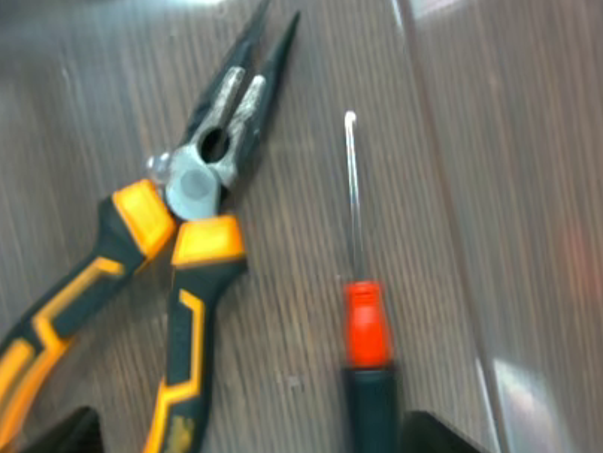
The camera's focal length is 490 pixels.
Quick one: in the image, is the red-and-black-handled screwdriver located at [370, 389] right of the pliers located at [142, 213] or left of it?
right

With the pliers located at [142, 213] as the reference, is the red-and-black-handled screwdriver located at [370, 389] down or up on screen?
down

